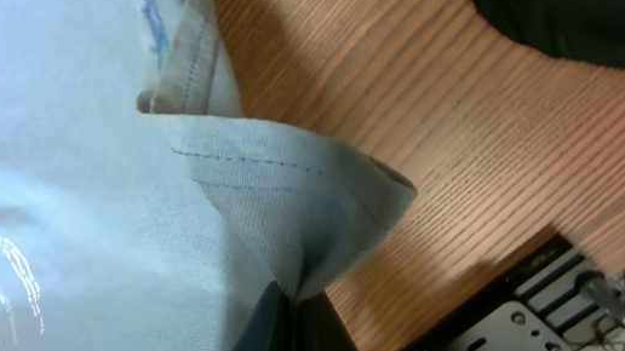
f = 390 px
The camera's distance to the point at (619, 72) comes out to 25 centimetres.
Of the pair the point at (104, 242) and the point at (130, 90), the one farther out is the point at (104, 242).
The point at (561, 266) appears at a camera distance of 28 centimetres.
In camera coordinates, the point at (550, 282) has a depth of 29 centimetres.
